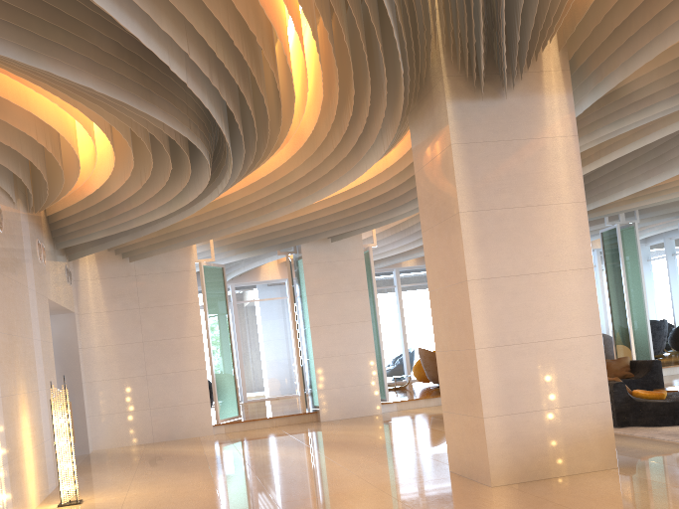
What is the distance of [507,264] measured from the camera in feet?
26.4

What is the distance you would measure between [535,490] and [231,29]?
4.48 m

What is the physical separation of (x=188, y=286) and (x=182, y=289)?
129 millimetres

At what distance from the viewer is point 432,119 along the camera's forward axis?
8569 millimetres

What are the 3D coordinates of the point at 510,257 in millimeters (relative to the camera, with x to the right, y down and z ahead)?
(1566, 34, 8068)

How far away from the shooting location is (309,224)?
16.4 m

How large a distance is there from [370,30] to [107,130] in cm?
302

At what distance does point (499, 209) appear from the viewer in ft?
26.6

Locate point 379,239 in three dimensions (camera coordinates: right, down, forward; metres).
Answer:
(0.91, -0.34, 20.20)

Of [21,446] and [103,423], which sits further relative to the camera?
[103,423]

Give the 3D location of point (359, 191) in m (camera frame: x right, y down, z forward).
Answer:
(0.32, -1.01, 14.36)

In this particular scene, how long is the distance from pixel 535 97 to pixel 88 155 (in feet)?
19.8

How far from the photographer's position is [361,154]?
10.4 m

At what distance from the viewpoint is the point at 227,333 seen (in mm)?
18047

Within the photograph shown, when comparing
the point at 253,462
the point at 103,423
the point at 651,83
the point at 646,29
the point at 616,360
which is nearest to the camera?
the point at 646,29

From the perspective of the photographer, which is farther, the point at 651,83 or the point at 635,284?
the point at 635,284

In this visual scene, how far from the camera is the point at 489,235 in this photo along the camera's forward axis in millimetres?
8063

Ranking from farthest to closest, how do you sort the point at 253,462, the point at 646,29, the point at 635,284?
the point at 635,284 > the point at 253,462 > the point at 646,29

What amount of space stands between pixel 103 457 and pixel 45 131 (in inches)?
286

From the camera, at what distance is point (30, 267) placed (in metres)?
11.5

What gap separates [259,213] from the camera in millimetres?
13836

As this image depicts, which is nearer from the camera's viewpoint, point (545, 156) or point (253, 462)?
point (545, 156)

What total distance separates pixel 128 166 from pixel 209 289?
6.67 metres
